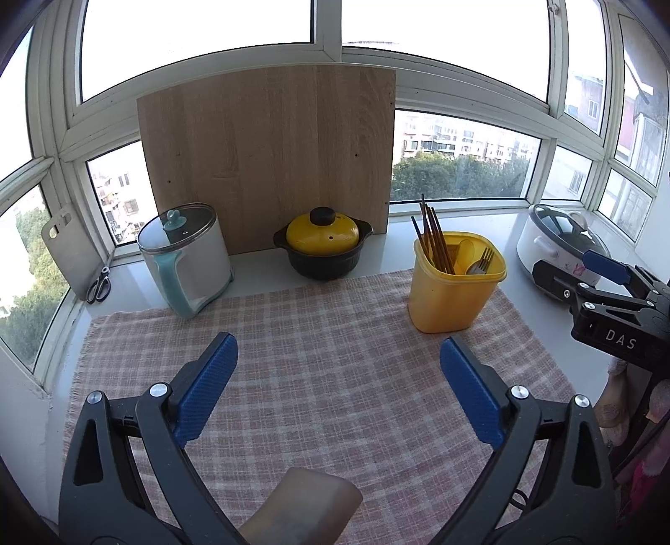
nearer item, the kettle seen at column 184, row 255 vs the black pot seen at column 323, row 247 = kettle
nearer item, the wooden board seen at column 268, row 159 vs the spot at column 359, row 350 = spot at column 359, row 350
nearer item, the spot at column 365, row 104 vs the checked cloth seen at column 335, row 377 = checked cloth seen at column 335, row 377
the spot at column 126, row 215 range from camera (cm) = 54.5
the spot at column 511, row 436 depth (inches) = 1.9
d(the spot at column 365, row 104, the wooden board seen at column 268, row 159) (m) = 0.236
